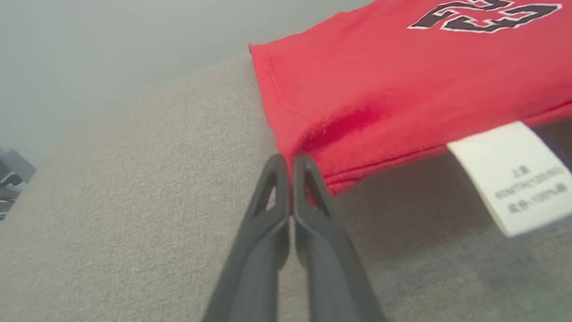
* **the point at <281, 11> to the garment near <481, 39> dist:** 0.51 metres.
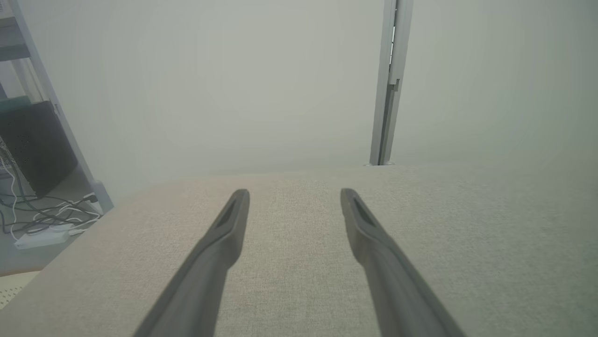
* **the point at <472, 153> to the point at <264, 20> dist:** 0.76 metres.
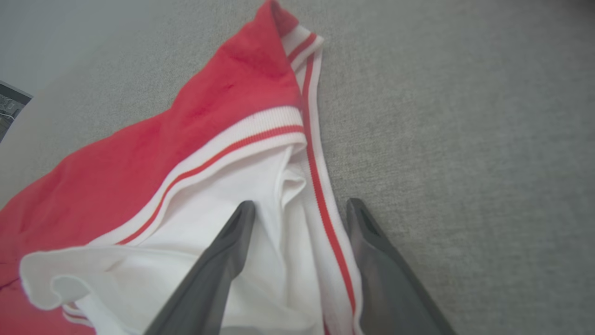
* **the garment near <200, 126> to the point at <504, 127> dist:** 0.13 metres.
